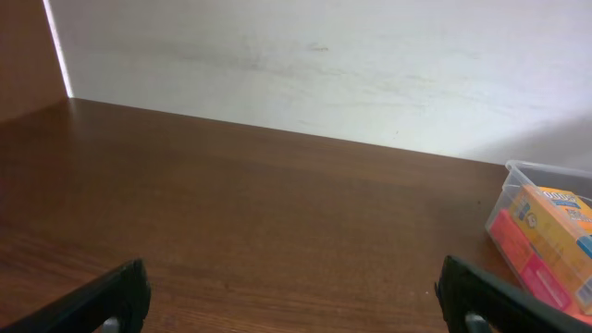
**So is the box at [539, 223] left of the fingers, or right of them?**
It's right for the box at [539, 223].

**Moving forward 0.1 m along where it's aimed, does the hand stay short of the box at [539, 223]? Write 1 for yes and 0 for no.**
1

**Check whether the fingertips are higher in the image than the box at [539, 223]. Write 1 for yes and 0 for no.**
0.

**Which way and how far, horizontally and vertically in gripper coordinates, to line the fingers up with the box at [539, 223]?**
Go 0.265 m right and 0.125 m down.

